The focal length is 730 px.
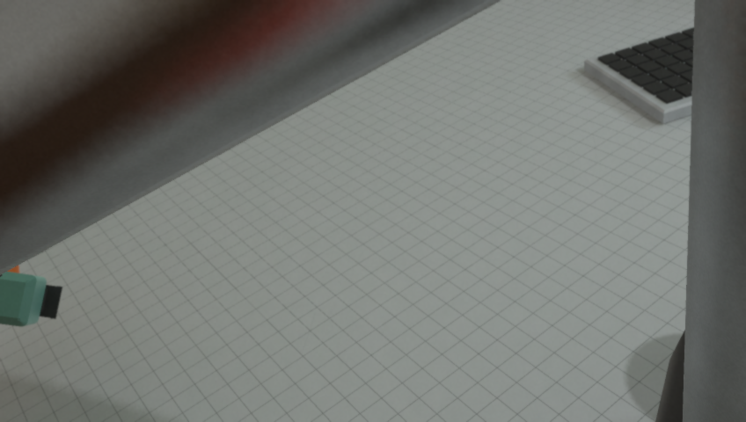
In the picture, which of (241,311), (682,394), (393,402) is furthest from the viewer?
(241,311)

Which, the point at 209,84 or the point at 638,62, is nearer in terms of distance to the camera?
the point at 209,84

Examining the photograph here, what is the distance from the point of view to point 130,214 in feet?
2.20

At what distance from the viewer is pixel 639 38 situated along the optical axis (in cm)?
77.8

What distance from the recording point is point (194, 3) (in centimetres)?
12.2

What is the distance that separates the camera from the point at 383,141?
69.6 centimetres

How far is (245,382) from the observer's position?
1.559ft

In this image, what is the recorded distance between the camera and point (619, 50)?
72.5 cm

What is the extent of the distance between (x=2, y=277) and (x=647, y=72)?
0.57 m

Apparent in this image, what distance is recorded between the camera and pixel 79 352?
52.8cm

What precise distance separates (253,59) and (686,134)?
0.56 metres

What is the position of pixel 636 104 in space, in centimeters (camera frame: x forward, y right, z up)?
(66.4, 24.0, 9.8)

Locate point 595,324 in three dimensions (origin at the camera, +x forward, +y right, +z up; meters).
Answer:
(0.463, 0.141, -0.073)

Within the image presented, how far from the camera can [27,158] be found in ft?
0.48

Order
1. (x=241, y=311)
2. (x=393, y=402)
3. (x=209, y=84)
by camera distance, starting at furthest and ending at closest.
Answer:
(x=241, y=311)
(x=393, y=402)
(x=209, y=84)

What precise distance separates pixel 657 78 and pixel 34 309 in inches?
21.73

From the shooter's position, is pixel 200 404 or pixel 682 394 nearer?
pixel 682 394

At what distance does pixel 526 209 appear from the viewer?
0.57m

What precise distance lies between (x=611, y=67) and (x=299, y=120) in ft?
1.04

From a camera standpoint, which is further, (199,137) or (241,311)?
(241,311)

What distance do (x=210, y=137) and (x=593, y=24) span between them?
0.76 meters

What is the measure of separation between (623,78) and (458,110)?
0.16m

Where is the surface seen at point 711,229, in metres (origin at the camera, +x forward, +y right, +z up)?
(0.172, 0.080, -0.004)
